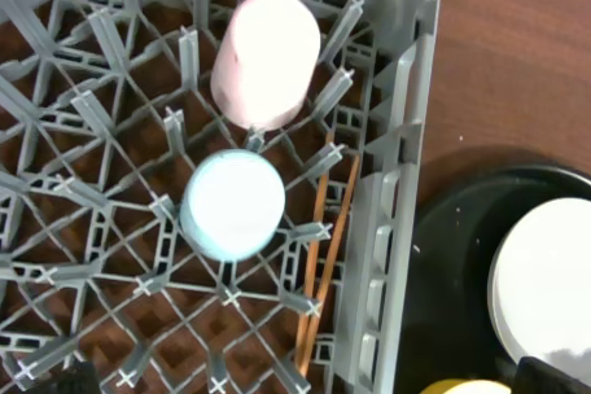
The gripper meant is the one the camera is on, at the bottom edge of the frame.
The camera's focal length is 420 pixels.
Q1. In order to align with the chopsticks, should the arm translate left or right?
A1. right

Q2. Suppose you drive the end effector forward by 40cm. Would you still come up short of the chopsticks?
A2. no

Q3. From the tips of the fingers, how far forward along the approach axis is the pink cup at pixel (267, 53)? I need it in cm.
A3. ~20.9cm

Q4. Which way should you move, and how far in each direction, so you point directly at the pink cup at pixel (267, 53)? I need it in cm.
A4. left 2.6cm; up 5.8cm

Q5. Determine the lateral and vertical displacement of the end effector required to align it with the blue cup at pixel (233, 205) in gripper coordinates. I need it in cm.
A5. left 4.4cm; down 2.1cm

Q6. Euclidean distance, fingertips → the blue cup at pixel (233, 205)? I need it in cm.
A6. ~16.5cm

